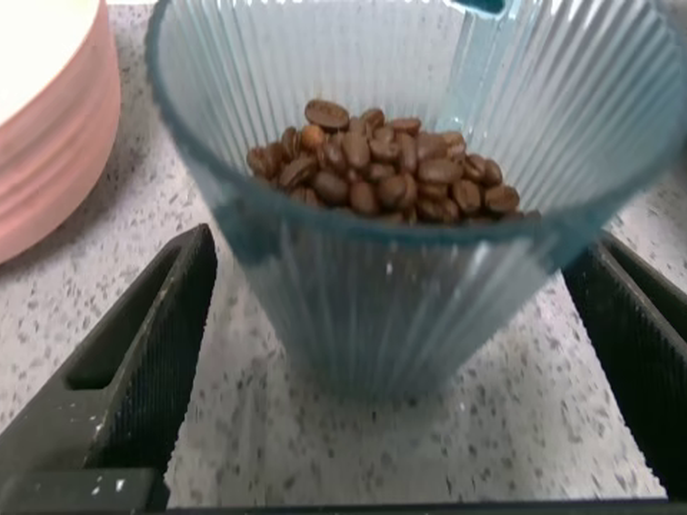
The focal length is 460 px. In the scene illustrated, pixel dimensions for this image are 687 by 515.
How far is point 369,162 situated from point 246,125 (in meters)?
0.03

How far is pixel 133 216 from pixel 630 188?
177 mm

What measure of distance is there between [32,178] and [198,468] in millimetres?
96

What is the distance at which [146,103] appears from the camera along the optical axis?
220mm

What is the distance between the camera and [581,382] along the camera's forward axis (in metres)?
0.15

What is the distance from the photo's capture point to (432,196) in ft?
0.39

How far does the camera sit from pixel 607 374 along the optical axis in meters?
0.10

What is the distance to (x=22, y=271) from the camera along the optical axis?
0.567ft

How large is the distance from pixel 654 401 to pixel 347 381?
69 mm

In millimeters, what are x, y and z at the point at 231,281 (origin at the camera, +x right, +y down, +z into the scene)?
(-41, 9, 170)

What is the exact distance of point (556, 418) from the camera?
141 millimetres

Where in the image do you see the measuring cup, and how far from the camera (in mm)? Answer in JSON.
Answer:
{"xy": [418, 215], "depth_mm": 118}

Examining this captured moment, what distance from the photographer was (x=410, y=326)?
0.08 metres

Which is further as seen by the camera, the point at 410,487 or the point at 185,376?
the point at 410,487

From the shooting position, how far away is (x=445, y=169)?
0.12 metres

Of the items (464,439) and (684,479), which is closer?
(684,479)

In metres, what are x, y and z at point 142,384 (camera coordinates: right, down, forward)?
(-0.034, 0.022, 0.079)
